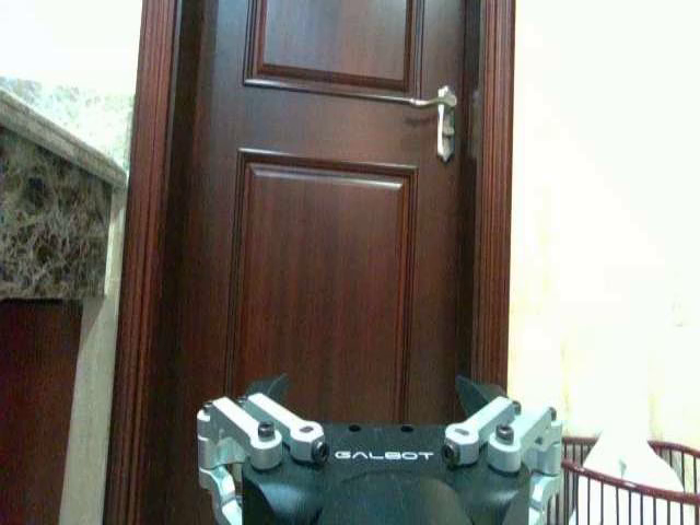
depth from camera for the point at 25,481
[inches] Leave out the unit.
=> 25.1
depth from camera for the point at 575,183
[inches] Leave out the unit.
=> 31.8
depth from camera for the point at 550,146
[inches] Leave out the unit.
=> 32.0
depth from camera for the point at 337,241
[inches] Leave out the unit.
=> 32.5
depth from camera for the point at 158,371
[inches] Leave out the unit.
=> 28.7
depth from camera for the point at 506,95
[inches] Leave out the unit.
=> 31.2
